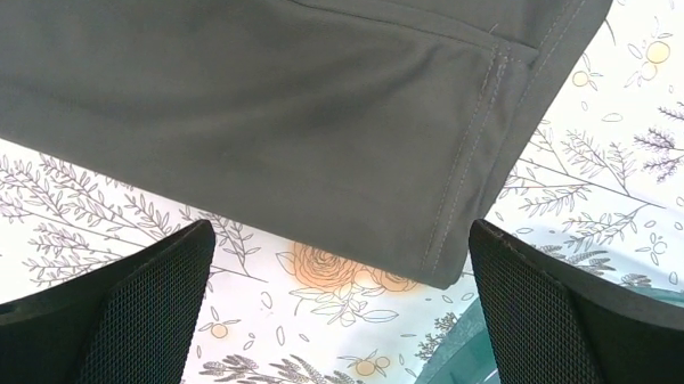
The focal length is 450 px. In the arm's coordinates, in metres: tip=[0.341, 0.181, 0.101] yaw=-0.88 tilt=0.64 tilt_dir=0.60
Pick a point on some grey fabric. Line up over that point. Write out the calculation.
Grey fabric: at (330, 71)
Where the gripper would land: (331, 170)
Gap right in the picture ≈ -0.001 m
Gap up in the picture ≈ 0.050 m
Picture right, in the arm's axes = (cos(yaw), sin(yaw)) = (cos(-0.88), sin(-0.88)) = (0.637, -0.771)
Picture up, in the arm's axes = (-sin(yaw), cos(yaw)) = (0.771, 0.637)
Move = gap right × picture right + gap up × picture up = -0.001 × (0.637, -0.771) + 0.050 × (0.771, 0.637) = (0.038, 0.033) m
Target = tip + move = (0.341, 0.181) + (0.038, 0.033) = (0.379, 0.214) m
Distance to move = √(0.038² + 0.033²) = 0.050 m
Lined up before the move (within 0.02 m)? 0.050 ≥ 0.02, so no
